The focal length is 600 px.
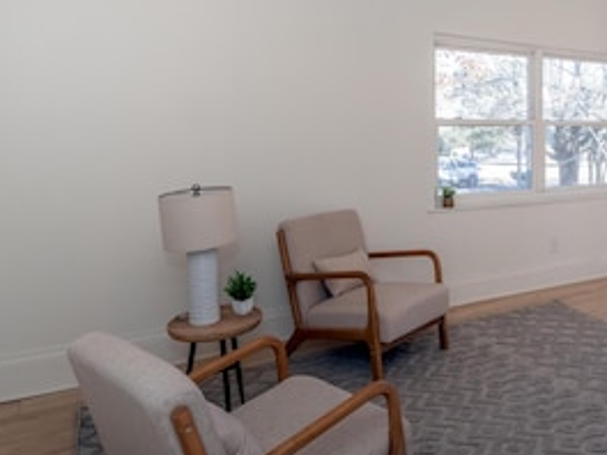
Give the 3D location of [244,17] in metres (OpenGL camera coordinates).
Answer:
(-0.34, 1.31, -3.72)

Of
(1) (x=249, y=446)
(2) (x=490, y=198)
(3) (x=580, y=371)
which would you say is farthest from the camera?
(2) (x=490, y=198)

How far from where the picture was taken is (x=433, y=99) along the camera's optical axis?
4.25 m

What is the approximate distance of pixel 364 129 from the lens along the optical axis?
4109mm

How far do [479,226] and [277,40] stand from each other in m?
2.06

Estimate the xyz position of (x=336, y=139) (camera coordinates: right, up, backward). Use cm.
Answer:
(25, 61, -405)

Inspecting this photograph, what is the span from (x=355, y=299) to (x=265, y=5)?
1886mm

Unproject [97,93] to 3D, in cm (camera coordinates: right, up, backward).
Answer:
(-107, 77, -355)

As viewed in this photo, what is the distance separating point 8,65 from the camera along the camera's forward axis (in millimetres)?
3406

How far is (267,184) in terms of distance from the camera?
155 inches

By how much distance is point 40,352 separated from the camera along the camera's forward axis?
3.71 metres

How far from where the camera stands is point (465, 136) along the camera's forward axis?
448cm

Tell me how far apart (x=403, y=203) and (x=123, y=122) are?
188 centimetres

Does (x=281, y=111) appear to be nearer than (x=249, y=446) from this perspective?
No

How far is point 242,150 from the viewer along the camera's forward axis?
3850 millimetres

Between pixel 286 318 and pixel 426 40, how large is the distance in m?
2.14

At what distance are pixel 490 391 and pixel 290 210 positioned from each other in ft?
5.44

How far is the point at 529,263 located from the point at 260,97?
2.56 m

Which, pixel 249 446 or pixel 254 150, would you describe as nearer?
pixel 249 446

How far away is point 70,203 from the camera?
3618 millimetres

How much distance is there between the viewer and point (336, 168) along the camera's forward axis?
4.08m

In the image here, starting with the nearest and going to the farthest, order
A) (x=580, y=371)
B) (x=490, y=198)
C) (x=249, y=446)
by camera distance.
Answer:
(x=249, y=446) < (x=580, y=371) < (x=490, y=198)

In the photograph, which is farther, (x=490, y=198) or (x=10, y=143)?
(x=490, y=198)
